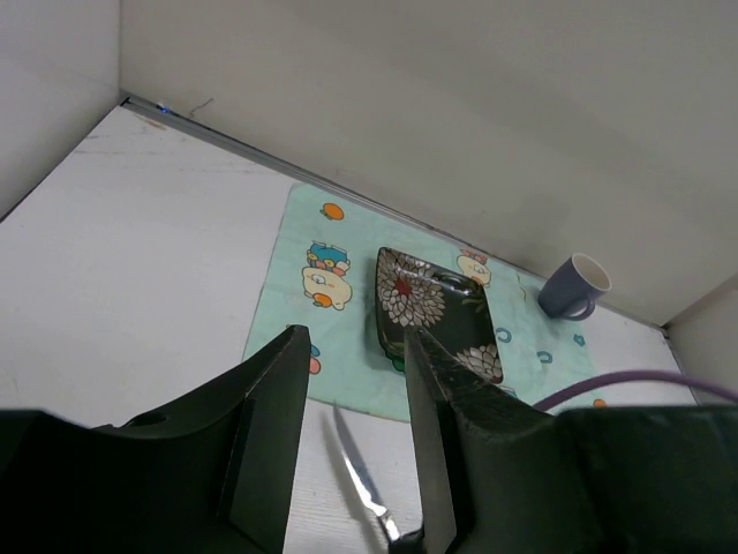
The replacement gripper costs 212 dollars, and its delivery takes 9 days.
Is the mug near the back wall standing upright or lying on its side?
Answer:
Standing upright
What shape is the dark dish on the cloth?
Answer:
The dish is square with rounded corners.
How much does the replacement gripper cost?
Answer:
The replacement gripper costs 212 dollars.
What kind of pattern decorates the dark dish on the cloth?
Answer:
Large flowers
distance from camera to the plate at <432, 313>?
Answer:
~65.1 cm
